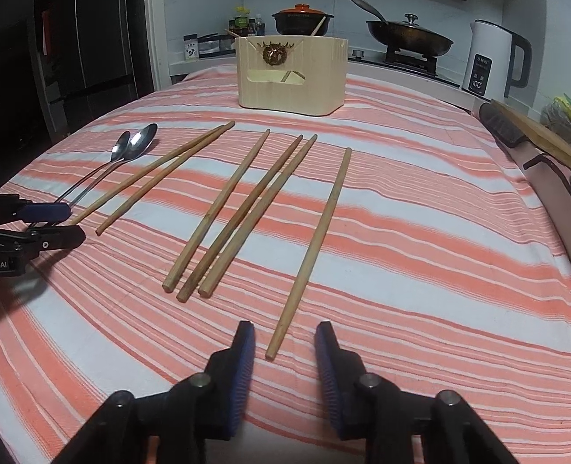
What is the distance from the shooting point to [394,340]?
0.118m

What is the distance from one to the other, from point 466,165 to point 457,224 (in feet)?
0.453

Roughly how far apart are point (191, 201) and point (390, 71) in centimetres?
66.8

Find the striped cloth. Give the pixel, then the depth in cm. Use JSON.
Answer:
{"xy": [442, 235], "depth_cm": 17.6}

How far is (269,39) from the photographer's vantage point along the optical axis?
1.039ft

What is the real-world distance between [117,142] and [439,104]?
0.681 meters

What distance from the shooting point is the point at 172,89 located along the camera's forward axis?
618 millimetres

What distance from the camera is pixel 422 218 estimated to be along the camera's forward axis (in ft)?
0.629

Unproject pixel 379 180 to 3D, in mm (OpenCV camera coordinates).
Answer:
(85, -48, 231)

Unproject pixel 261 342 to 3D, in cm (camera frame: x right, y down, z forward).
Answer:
(-1.1, 5.2, 11.8)

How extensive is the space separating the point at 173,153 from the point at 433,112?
498mm

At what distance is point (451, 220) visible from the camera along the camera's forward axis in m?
0.190

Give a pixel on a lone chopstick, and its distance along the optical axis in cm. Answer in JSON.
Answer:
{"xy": [315, 244], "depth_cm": 16.9}

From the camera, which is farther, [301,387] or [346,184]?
[346,184]

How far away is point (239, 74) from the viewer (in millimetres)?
379

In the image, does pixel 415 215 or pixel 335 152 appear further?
pixel 335 152

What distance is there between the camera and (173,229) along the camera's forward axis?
18.0 centimetres

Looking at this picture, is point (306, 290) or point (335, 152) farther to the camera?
point (335, 152)

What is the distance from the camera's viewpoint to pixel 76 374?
9.1cm
